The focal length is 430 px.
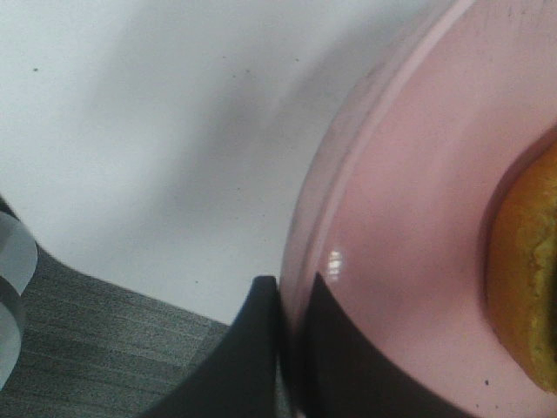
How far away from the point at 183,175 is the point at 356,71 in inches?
3.77

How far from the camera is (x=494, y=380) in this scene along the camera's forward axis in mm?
155

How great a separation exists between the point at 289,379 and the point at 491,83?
0.316 feet

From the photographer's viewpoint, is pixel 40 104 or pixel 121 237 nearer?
pixel 40 104

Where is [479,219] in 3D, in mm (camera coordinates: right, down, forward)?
(65, 8, 143)

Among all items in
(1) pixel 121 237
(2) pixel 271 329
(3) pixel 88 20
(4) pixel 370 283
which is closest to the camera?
(2) pixel 271 329

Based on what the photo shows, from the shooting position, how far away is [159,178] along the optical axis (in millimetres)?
185

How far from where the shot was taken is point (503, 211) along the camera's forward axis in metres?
0.144

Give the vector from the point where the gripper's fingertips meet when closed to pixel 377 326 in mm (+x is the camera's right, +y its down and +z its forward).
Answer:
(30, 10, 14)

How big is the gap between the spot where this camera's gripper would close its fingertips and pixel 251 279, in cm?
10.2

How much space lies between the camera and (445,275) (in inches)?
5.64

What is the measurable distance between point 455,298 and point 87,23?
0.160 meters

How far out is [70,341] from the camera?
93.3 cm

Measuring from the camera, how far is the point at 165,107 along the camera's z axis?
177 millimetres

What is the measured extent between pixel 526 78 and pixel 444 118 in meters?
0.029

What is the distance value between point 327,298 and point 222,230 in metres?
0.110

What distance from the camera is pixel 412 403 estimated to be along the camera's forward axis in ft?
0.213

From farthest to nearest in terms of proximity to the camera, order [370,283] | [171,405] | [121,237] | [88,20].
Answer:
[121,237] > [88,20] > [370,283] > [171,405]

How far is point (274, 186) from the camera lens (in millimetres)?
210

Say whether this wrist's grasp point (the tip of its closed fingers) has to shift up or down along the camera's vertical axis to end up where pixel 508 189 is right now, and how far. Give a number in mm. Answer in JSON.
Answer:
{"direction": "up", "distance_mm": 33}

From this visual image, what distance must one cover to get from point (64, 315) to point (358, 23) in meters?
0.917

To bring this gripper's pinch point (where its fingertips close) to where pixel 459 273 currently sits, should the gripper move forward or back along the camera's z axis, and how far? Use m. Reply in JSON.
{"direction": "forward", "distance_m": 0.025}

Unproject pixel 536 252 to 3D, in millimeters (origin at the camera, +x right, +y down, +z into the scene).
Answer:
(77, 18, 132)

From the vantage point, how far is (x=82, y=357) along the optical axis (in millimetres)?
956

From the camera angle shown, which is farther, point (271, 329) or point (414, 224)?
point (414, 224)

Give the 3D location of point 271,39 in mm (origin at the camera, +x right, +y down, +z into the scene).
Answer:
(-3, -66, 187)

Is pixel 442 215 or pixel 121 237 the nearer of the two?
pixel 442 215
